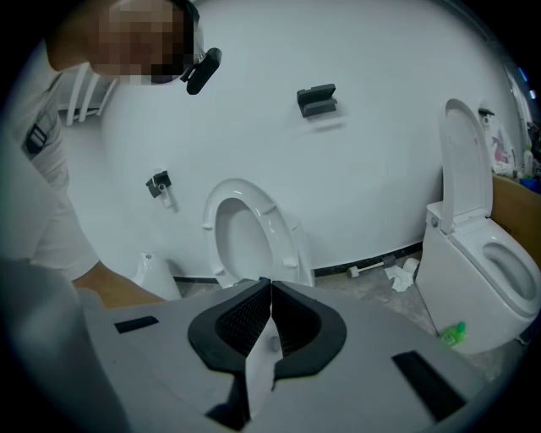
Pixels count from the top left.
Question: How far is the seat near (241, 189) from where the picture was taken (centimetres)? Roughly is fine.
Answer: Approximately 40 cm

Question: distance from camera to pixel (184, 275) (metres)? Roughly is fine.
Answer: Approximately 1.24 m

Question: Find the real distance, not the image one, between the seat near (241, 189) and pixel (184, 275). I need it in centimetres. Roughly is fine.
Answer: Approximately 145 cm

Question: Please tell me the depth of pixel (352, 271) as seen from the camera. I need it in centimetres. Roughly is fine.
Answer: Approximately 75 cm

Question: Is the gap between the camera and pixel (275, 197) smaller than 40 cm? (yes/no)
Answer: No

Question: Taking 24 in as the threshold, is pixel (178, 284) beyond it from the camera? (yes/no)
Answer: Yes

